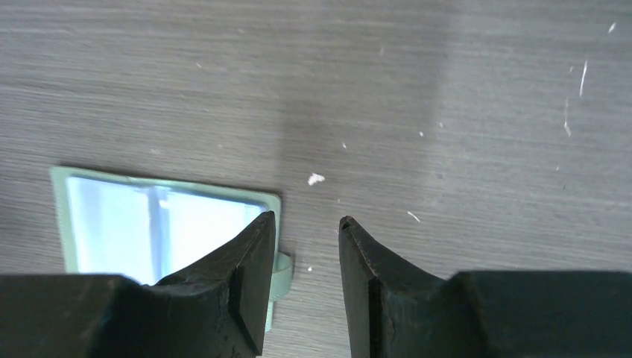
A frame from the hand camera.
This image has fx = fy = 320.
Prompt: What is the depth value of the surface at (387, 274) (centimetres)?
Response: 7.9

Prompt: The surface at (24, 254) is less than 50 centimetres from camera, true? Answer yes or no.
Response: yes

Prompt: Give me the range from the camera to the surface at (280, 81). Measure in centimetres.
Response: 18.8

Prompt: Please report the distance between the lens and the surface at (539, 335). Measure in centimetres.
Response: 3.1

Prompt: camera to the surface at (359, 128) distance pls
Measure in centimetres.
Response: 18.9

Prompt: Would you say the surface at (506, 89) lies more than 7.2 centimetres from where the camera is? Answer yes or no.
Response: yes

